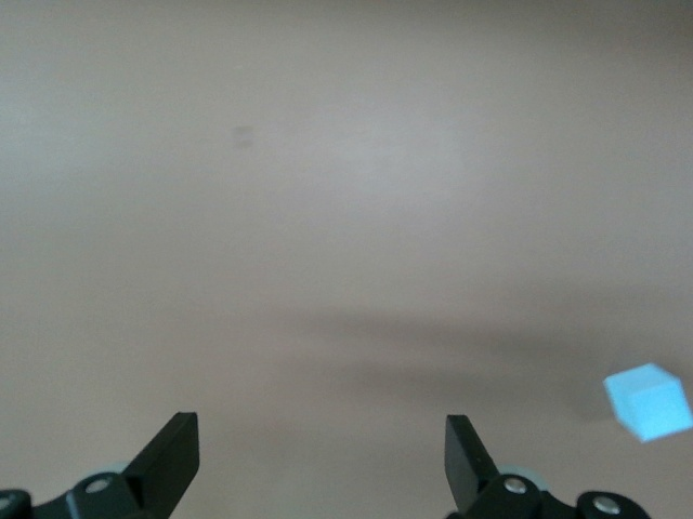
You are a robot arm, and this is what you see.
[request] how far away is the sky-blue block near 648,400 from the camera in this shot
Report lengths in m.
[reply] 0.505 metres
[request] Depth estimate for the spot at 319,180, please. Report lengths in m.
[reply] 0.565 metres
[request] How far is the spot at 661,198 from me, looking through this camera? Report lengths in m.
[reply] 0.517 metres
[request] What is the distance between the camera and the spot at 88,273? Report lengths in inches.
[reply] 24.5 inches
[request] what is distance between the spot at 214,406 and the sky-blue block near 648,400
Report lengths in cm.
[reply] 57.8 centimetres
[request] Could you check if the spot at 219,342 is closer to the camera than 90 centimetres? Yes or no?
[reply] yes
